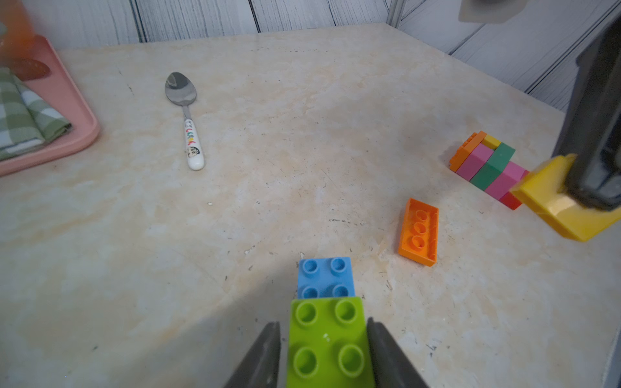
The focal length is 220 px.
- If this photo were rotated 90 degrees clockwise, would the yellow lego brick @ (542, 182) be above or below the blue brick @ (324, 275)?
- below
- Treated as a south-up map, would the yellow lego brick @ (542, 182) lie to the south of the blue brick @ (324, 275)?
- yes
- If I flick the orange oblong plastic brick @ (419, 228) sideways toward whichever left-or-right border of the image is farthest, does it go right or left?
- left
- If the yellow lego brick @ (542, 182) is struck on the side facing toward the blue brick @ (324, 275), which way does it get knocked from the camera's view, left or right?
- right
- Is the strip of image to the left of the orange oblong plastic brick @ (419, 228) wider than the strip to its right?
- yes
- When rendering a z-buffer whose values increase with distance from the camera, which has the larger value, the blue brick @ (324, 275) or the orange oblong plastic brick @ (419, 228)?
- the orange oblong plastic brick
